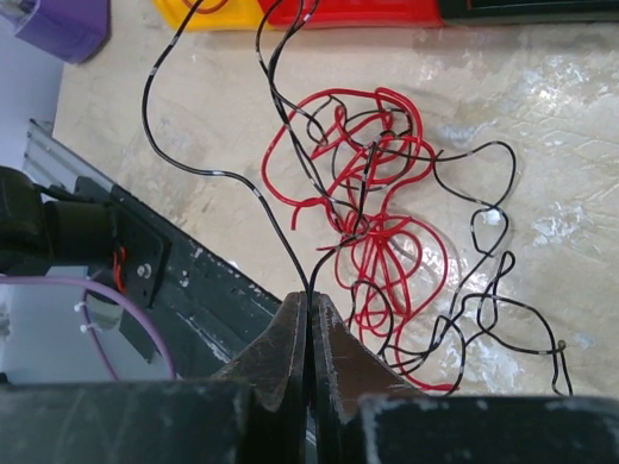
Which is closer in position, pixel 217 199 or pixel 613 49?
pixel 613 49

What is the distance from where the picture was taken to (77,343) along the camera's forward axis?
0.53 meters

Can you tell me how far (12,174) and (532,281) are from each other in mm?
404

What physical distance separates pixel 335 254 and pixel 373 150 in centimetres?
6.9

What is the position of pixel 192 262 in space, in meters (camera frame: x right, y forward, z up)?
(-0.099, 0.398, -0.026)

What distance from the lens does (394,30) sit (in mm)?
275

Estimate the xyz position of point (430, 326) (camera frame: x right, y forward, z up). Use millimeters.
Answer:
(66, 252, -52)

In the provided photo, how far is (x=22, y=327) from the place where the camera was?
65.6cm

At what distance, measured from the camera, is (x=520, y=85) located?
226 mm

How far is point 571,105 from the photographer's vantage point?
0.692ft

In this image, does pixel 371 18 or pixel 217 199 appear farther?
pixel 217 199

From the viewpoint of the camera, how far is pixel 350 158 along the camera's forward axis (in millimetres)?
293

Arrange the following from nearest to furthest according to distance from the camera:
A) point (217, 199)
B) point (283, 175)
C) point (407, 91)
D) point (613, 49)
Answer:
1. point (613, 49)
2. point (407, 91)
3. point (283, 175)
4. point (217, 199)

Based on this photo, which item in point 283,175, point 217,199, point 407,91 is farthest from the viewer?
point 217,199

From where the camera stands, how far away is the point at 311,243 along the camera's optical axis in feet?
1.02

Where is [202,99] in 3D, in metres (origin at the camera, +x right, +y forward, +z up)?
(-0.090, 0.399, 0.112)

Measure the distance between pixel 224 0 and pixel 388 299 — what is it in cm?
22.0

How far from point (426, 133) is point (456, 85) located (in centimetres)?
2.9

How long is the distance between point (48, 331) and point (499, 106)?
23.20 inches

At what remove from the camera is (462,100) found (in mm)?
246

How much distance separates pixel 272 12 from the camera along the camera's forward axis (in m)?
0.29

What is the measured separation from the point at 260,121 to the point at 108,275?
246 mm

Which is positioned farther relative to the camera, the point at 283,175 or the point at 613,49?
the point at 283,175
